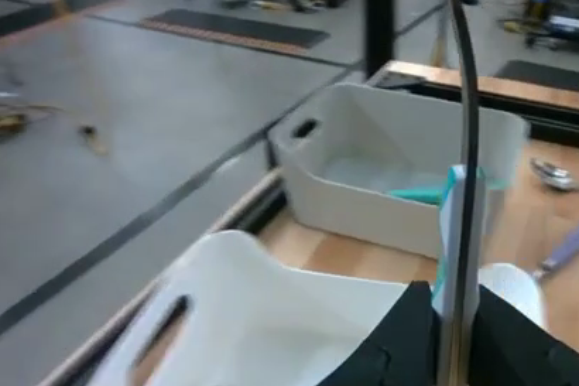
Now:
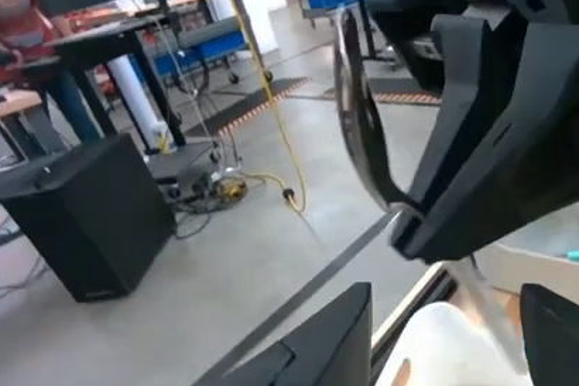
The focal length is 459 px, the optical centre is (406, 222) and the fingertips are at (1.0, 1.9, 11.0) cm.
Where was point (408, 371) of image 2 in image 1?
[186, 309]
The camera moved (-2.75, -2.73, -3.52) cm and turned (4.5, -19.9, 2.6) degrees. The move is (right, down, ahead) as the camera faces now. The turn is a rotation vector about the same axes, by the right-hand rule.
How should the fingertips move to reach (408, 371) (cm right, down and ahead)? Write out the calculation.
Match in image 1: (186, 309)
Lens distortion: small
Without the rotation = (186, 309) rotated by (-4.5, 19.9, -2.6) degrees = (362, 343)
Parallax in x = 362 - 408 = -46 px
Pixels from centre = 362 - 406 = -44 px
Depth = (focal length * move right - pixels from centre * move ahead) / parallax = (459 * (-2.75) - (-44) * (-3.52)) / (-46) = (-1262.25 - 154.88) / (-46) = -1417.13 / (-46) = 30.8 cm
Right of the camera = (x - centre x) * depth / focal length = (408 - 406) * 30.8 / 459 = 0.1 cm
Down from the camera = (y - centre y) * depth / focal length = (371 - 222) * 30.8 / 459 = 10.0 cm
From the fingertips = (right, down, depth) - fingertips = (0.1, 10.0, 30.8) - (1.0, 1.9, 11.0) = (-0.9, 8.1, 19.8) cm
Between the fingers? no
